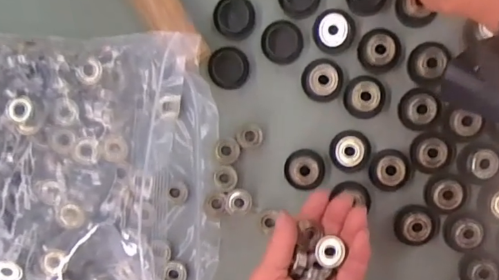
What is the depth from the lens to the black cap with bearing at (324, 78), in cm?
35.1
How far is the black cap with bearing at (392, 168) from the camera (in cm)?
35.4
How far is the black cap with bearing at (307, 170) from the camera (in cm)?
36.2
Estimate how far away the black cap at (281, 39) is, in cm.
35.2
